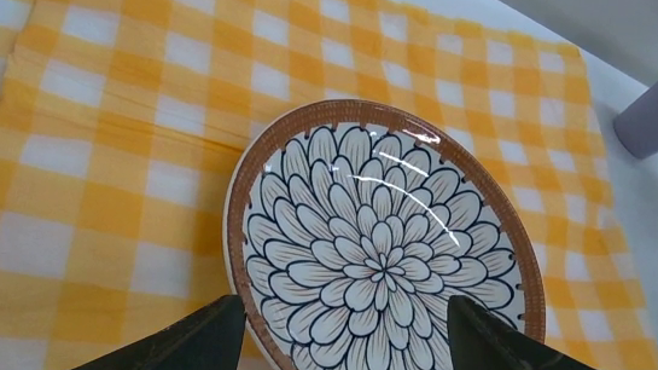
Sideways, where's the flower-patterned plate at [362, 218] compared to the fingertips? (in cm)
Should be 0.2 cm right.

State the distance between the gripper fingertips and the cloth at [151, 65]. (in cm)
It's 20.4 cm.

